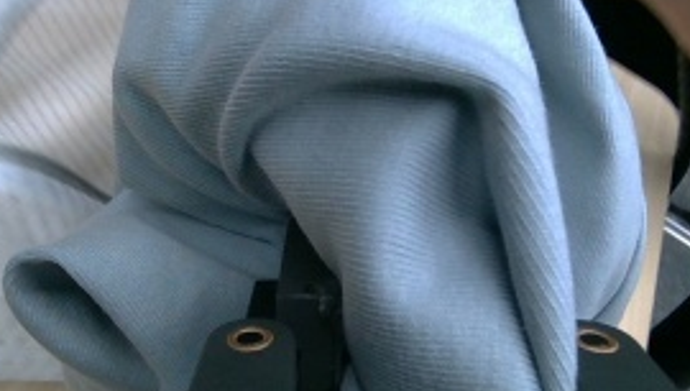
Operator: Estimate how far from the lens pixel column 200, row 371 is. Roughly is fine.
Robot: I'd estimate 66 millimeters.
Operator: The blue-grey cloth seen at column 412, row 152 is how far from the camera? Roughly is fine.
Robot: Its depth is about 75 millimeters.
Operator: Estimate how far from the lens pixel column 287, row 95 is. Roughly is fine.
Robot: 81 millimeters or so.
